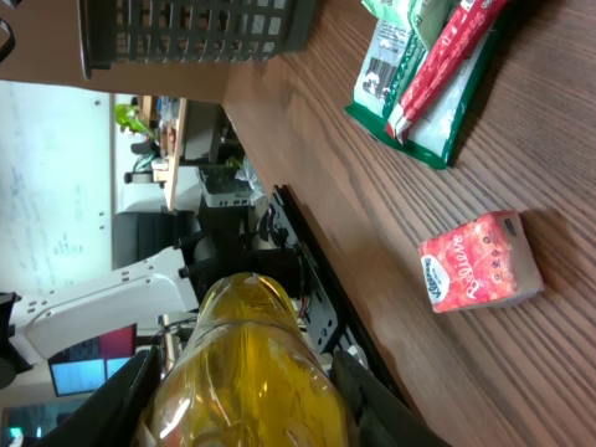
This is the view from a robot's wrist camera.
Query: how far away is the basket at x=142, y=31 from the small red carton at x=478, y=262
Result: About 41 cm
Query: Judging by the image, how wide do you think the small red carton is?
Result: About 7 cm
Query: What depth does the camera see the small red carton at?
Result: About 26 cm
